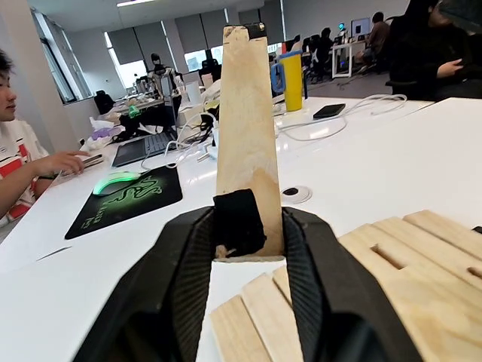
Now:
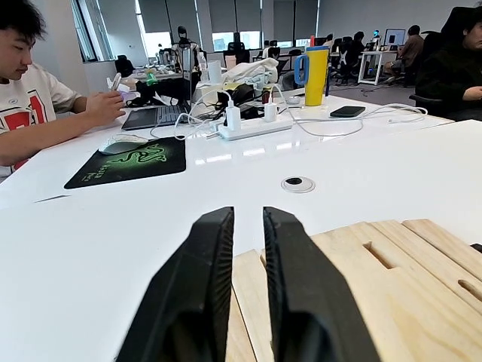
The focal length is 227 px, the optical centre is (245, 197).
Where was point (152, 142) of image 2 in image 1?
[145, 175]
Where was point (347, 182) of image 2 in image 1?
[342, 183]
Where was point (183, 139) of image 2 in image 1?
[175, 167]
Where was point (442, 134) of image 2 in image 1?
[424, 118]
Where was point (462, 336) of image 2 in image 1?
[481, 327]
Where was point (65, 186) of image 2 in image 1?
[66, 237]
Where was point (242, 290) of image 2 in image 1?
[260, 318]
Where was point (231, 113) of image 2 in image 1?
[218, 133]
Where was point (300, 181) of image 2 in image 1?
[296, 191]
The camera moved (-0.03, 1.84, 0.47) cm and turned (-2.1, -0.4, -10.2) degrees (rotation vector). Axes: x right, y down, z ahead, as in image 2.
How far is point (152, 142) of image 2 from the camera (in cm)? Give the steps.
In image 1: (145, 175)
Lens distortion: small
Without the rotation = (145, 175) rotated by (2.1, 0.4, 10.2) degrees = (153, 149)
Parallax in y = 149 - 142 = 7 px, too small to triangulate
Depth ≈ 67.6 cm
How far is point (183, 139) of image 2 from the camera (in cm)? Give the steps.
In image 1: (175, 167)
Lens distortion: small
Without the rotation = (175, 167) rotated by (2.1, 0.4, 10.2) degrees = (183, 147)
Parallax in y = 147 - 139 = 8 px, too small to triangulate
Depth ≈ 68.1 cm
